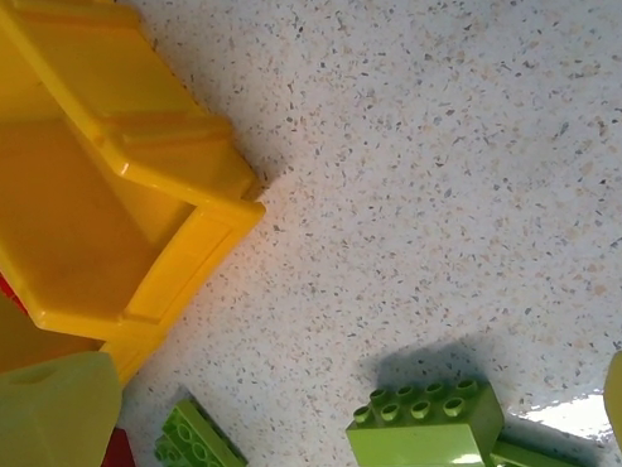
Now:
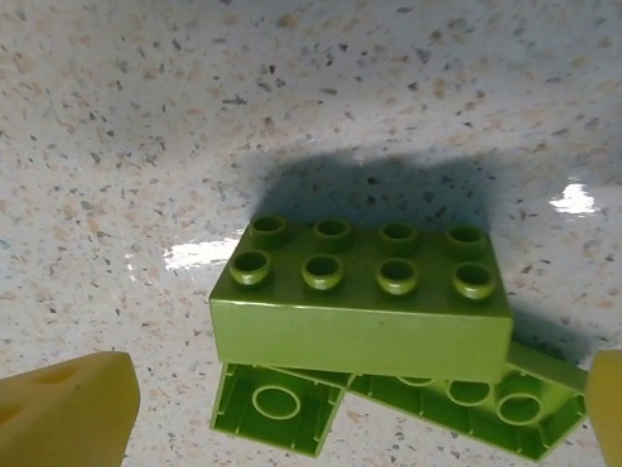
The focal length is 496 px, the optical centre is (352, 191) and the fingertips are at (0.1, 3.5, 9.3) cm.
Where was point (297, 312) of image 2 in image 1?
[379, 432]
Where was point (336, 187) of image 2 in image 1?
[406, 368]
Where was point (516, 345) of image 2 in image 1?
[514, 448]
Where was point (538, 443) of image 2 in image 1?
out of view
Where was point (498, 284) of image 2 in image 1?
[471, 408]
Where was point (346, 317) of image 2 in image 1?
[398, 433]
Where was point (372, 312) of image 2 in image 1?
[408, 428]
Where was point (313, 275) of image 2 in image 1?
[383, 413]
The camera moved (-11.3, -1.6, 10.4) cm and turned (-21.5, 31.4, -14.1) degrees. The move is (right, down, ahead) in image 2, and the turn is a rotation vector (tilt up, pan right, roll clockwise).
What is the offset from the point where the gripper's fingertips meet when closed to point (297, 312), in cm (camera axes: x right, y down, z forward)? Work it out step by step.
In image 1: (379, 432)
Lens distortion: small
Corrected for the turn = (379, 432) rotated by (21.5, -31.4, 14.1) degrees = (55, 210)
Disparity in x = 55 - 297 = -242 px
Pixels from centre = 55 - 352 = -297 px
Depth = (focal length * move right - pixels from centre * move ahead) / disparity = (496 * (-11.3) - (-297) * 10.4) / (-242) = (-5604.8 - (-3088.8)) / (-242) = -2516 / (-242) = 10.4 cm
Right of the camera = (x - centre x) * depth / focal length = (297 - 352) * 10.4 / 496 = -1.2 cm
Down from the camera = (y - centre y) * depth / focal length = (312 - 191) * 10.4 / 496 = 2.5 cm
From the fingertips = (right, down, depth) - fingertips = (-1.2, 2.5, 10.4) - (0.1, 3.5, 9.3) = (-1.3, -1.0, 1.1) cm
Between the fingers? maybe
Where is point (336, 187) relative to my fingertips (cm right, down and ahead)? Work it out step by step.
In image 1: (406, 368)
Lens distortion: small
Corrected for the turn = (406, 368) rotated by (21.5, -31.4, 14.1) degrees = (98, 153)
Disparity in x = 98 - 336 = -238 px
Pixels from centre = 98 - 352 = -254 px
Depth = (focal length * move right - pixels from centre * move ahead) / disparity = (496 * (-11.3) - (-254) * 10.4) / (-238) = (-5604.8 - (-2641.6)) / (-238) = -2963.2 / (-238) = 12.5 cm
Right of the camera = (x - centre x) * depth / focal length = (336 - 352) * 12.5 / 496 = -0.4 cm
Down from the camera = (y - centre y) * depth / focal length = (187 - 191) * 12.5 / 496 = -0.1 cm
From the fingertips = (right, down, depth) - fingertips = (-0.4, -0.1, 12.5) - (0.1, 3.5, 9.3) = (-0.5, -3.6, 3.2) cm
Between the fingers? no
